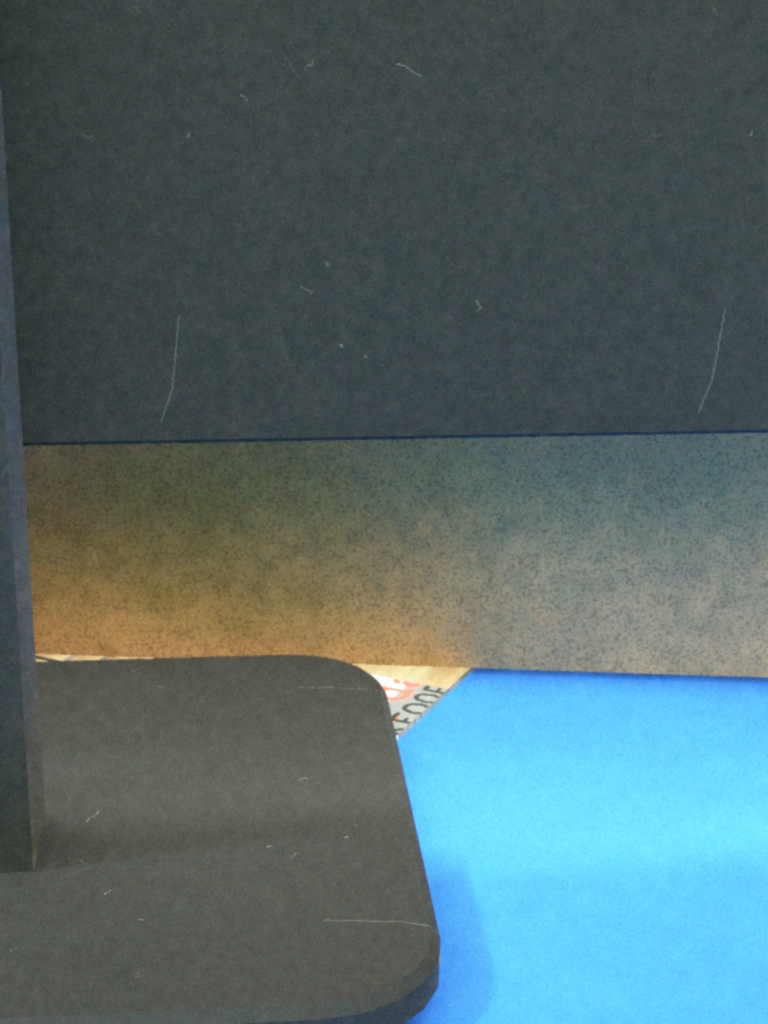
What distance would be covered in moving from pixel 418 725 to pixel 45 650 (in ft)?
0.378

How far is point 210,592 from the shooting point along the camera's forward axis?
491mm

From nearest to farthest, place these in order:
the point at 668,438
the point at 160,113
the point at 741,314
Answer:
the point at 160,113, the point at 741,314, the point at 668,438

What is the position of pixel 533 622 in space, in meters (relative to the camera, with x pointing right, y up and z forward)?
(0.042, -0.031, 0.488)

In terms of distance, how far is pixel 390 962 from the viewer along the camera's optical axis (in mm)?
332

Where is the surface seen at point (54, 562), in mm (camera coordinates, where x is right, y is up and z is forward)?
(-93, -14, 492)

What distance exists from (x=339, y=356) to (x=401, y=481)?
11.8 centimetres

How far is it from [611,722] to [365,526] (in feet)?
0.283

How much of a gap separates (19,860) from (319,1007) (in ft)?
0.263

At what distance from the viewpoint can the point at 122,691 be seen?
1.482ft

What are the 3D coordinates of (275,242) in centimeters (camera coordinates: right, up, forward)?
(-2.2, 5.5, 35.4)

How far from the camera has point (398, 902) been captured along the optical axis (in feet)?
1.157

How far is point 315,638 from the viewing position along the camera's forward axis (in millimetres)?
493

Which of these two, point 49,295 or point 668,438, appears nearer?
point 49,295

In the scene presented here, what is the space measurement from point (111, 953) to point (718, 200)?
0.195 meters

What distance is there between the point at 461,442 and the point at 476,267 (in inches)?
4.65

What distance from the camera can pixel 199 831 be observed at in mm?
380

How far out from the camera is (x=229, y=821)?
1.263 ft

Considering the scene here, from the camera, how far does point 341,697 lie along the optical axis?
1.473 ft

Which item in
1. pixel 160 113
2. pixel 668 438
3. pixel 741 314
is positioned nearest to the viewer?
pixel 160 113

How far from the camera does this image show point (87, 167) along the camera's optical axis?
346 millimetres

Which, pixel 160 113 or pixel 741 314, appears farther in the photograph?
pixel 741 314

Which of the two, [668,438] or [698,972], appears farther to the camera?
[668,438]
